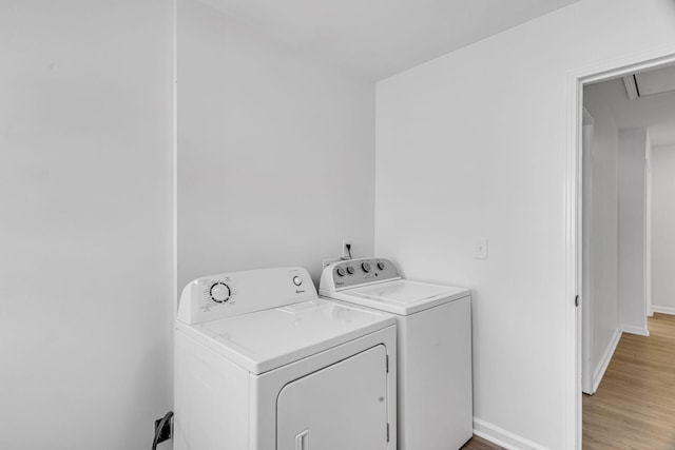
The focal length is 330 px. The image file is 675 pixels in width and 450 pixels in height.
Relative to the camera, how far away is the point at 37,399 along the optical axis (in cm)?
125

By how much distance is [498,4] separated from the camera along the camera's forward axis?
64.3 inches

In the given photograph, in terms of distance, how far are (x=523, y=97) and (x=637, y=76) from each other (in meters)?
1.19

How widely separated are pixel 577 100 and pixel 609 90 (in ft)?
4.54

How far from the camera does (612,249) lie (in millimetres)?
3207

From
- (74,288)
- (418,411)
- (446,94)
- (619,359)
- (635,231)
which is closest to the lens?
(74,288)

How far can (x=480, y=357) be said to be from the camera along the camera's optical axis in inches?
77.0

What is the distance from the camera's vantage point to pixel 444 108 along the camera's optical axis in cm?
213

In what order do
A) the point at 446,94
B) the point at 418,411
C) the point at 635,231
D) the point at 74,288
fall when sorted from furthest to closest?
the point at 635,231
the point at 446,94
the point at 418,411
the point at 74,288

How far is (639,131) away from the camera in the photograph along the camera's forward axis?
3.74 meters

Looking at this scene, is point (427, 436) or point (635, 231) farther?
point (635, 231)

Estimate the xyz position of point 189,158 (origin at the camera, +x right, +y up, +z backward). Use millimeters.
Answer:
(-709, 318, -1580)

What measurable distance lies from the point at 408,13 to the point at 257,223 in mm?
1367

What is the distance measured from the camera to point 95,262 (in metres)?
1.37

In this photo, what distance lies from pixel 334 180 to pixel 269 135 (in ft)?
1.86

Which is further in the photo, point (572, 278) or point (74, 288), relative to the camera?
point (572, 278)

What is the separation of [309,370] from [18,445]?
1116 mm

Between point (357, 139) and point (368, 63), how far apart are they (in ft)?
1.67

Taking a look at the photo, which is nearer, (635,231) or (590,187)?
(590,187)

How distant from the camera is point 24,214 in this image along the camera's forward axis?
1.22 m

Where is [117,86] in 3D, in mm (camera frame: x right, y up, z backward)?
(-949, 596, -1426)

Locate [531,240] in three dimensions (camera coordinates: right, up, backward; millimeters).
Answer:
(1035, -85, -1767)

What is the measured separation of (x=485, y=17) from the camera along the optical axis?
174cm
